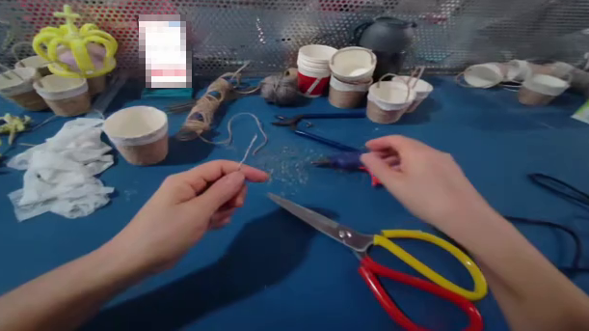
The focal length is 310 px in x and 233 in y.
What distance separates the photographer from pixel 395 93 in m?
0.526

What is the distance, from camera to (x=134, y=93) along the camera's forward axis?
0.519m

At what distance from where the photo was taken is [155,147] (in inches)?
15.51

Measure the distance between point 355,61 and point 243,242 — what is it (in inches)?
16.21

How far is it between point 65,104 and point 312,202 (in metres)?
0.415

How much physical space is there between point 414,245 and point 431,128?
28.6cm

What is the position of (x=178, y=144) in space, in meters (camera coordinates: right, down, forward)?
(-0.181, -0.042, 0.473)

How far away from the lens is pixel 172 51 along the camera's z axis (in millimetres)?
506

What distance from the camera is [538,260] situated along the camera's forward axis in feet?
0.826

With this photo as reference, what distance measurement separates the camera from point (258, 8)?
0.601 metres

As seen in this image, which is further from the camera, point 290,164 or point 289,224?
point 290,164

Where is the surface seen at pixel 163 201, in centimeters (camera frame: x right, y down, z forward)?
(-9.1, 3.2, 22.4)

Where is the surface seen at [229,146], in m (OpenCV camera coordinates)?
(-0.096, -0.037, 0.458)

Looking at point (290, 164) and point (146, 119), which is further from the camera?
point (290, 164)

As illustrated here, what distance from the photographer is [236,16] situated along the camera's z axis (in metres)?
0.602

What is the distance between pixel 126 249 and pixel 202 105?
1.077ft

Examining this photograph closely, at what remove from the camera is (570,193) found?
467 millimetres

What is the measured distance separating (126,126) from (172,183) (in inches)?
7.73

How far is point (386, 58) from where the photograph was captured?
1.712ft

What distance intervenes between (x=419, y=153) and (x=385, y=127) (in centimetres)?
27.4
